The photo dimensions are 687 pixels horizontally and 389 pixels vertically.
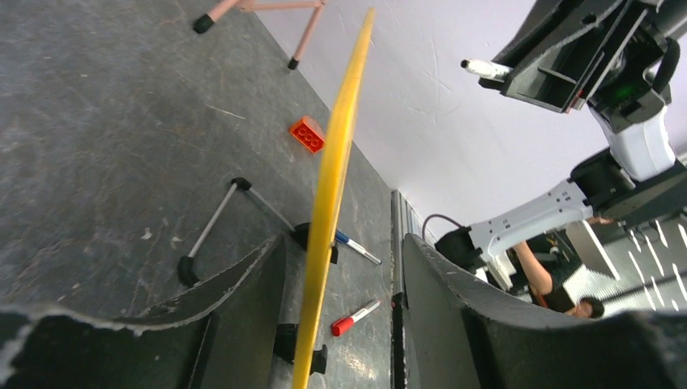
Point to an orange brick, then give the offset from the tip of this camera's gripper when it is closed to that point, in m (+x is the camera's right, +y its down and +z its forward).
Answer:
(307, 134), offset (-0.069, -0.124, 0.451)

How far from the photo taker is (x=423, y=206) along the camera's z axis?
99.5 cm

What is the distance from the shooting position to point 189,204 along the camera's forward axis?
1.087ft

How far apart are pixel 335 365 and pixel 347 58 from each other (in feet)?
2.124

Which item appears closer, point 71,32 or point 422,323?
point 422,323

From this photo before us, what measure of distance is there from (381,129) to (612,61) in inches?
24.83

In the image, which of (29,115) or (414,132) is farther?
(414,132)

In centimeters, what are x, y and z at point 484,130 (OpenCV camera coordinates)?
(33.4, -16.2, 86.7)

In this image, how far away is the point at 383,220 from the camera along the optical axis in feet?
2.495

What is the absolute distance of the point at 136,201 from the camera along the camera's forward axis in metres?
0.286

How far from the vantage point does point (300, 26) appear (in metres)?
0.764

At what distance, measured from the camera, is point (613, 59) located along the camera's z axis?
0.262 m

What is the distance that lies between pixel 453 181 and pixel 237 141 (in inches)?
25.73

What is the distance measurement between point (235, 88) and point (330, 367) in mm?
394

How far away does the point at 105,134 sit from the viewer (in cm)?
29.3

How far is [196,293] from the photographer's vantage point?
0.267 feet

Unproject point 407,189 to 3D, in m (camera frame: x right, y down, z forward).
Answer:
(0.161, -0.019, 0.969)

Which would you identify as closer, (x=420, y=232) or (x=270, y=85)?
(x=270, y=85)
